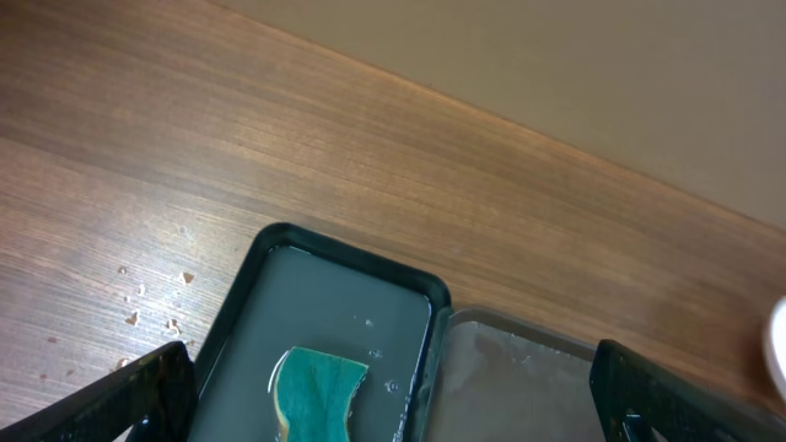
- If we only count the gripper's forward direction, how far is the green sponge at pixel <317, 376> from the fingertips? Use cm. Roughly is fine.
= 18
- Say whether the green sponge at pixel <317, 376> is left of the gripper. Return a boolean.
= True
